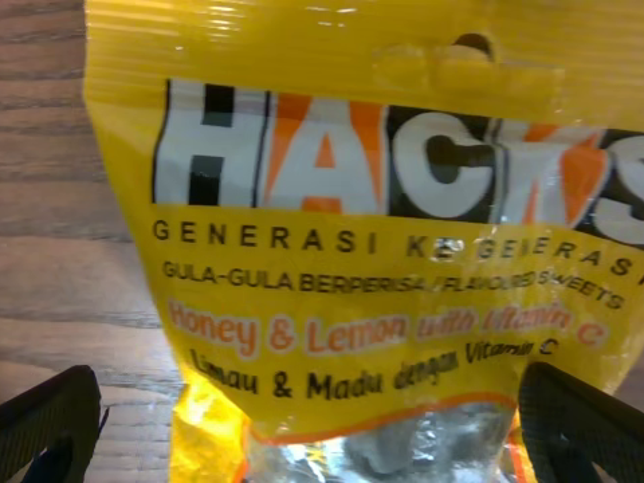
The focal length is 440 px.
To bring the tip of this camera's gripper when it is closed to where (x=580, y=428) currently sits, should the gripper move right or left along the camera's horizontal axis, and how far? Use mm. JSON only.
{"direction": "right", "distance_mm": 47}

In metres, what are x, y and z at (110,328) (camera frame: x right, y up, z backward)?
(-0.058, -0.024, -0.117)

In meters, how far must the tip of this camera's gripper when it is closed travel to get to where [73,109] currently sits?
0.085

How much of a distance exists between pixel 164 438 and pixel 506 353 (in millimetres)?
99

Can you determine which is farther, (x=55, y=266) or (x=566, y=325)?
(x=55, y=266)

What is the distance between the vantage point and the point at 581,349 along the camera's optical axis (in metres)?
0.091

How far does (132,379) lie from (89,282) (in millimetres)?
31

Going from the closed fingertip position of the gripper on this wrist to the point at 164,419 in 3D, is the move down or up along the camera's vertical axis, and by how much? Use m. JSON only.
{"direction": "down", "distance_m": 0.018}

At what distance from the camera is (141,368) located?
4.73 inches

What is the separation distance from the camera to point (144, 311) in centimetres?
11.5

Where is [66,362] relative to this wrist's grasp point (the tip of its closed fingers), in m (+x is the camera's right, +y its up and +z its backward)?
(-0.069, 0.000, -0.026)

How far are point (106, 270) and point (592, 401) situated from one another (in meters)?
0.110

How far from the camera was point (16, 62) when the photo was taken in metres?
0.097

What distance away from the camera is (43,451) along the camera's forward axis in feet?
0.252

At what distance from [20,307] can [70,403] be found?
1.93 inches

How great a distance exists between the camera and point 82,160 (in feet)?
0.337

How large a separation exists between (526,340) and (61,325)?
0.117 m

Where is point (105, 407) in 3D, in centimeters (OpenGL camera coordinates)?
(-6.4, -4.9, -12.5)

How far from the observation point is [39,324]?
0.387ft

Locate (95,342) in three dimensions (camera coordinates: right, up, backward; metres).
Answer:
(-0.063, -0.028, -0.119)

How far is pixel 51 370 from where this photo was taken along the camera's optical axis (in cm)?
12.3

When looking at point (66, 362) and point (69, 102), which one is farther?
point (66, 362)

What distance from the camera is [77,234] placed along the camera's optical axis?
0.357 feet

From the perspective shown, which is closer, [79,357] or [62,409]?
[62,409]

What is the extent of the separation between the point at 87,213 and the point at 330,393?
74 mm
